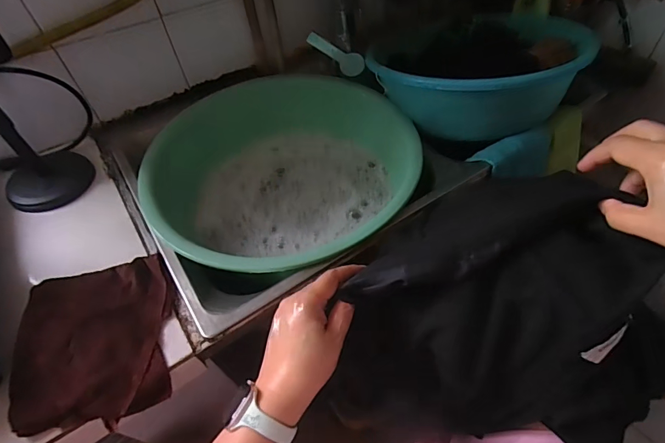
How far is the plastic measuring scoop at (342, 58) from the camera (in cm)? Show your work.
Edge pixels: (305, 40), (364, 69)
Actual size ~ 10.7 cm
Size in the image = sqrt((364 - 305)**2 + (69 - 40)**2) = 66 px
Focal length ~ 400 px
Distance from the camera = focal length * actual size / size in the image = 400 * 10.7 / 66 = 64.8 cm
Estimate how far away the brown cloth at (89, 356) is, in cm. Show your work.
Edge pixels: (108, 268), (108, 426)
Actual size ~ 16.9 cm
Size in the image = 426 - 268 = 158 px
Distance from the camera = focal length * actual size / size in the image = 400 * 16.9 / 158 = 42.8 cm
